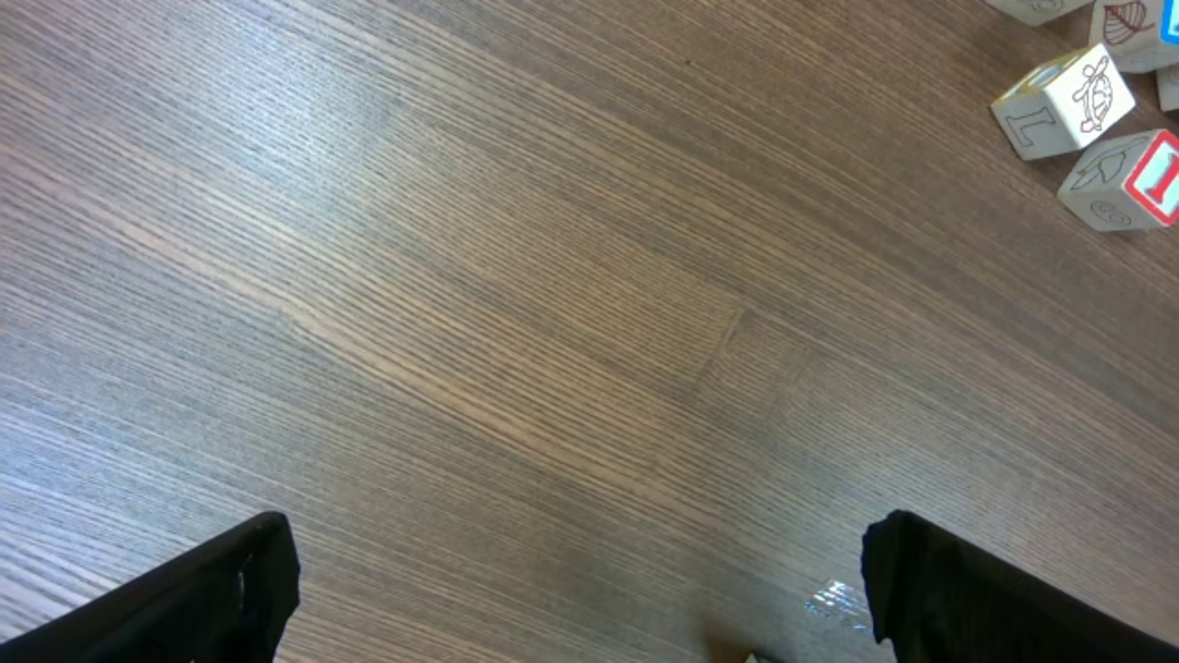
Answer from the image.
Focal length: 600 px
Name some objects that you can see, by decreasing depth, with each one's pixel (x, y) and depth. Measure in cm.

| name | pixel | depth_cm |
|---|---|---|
| clear plastic piece | [842, 603] | 27.8 |
| wooden alphabet block | [1130, 183] | 24.3 |
| wooden alphabet block | [1067, 102] | 23.5 |

